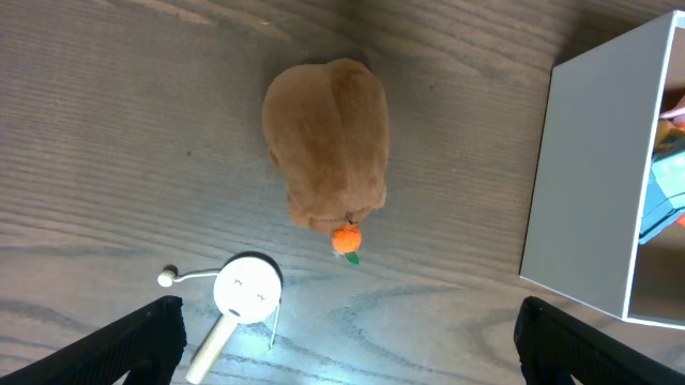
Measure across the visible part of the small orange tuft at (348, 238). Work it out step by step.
Actual size ≈ 2.0 cm
Opposite edges: (333, 242), (361, 235)
Size in the image = √((361 − 333)² + (242 − 235)²) = 29 px
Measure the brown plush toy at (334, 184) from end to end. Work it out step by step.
Actual size ≈ 12.3 cm
Opposite edges: (317, 64), (345, 253)
Size in the image = √((345 − 317)² + (253 − 64)²) = 191 px
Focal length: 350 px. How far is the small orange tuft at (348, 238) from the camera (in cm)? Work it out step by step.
Depth = focal length × actual size / size in the image = 350 × 2.0 / 29 = 24.1 cm
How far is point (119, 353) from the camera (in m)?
0.074
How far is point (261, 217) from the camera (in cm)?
27.6
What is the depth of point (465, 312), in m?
0.298
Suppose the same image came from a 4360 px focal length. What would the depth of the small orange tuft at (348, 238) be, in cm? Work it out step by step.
Depth = focal length × actual size / size in the image = 4360 × 2.0 / 29 = 300.7 cm
